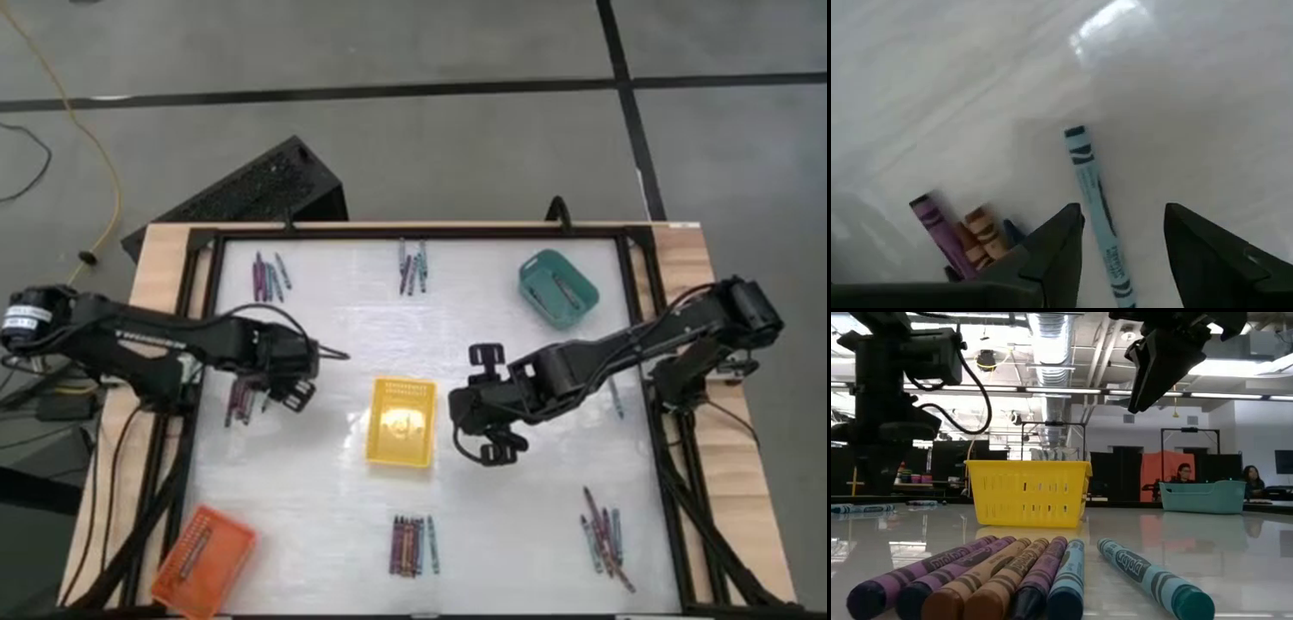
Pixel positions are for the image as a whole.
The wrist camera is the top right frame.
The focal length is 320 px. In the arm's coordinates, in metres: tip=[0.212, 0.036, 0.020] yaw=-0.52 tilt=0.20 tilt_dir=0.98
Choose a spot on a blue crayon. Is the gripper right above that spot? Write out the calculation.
Blue crayon: at (1100, 223)
Where the gripper would land: (1116, 198)
Gap right in the image: about -0.007 m
Gap up in the image: about -0.011 m
Image right, in the arm's axes = (cos(yaw), sin(yaw)) = (cos(-0.52), sin(-0.52)) = (0.868, -0.497)
Image up, in the arm's axes = (-sin(yaw), cos(yaw)) = (0.497, 0.868)
Move = gap right * image right + gap up * image up = -0.007 * (0.868, -0.497) + (-0.011) * (0.497, 0.868) = (-0.012, -0.006) m
Goal = tip + move = (0.212, 0.036) + (-0.012, -0.006) = (0.200, 0.030) m
Length of the move = sqrt((-0.012)^2 + (-0.006)^2) = 0.013 m
Lined up (within 0.02 m)? 0.013 < 0.02, so yes
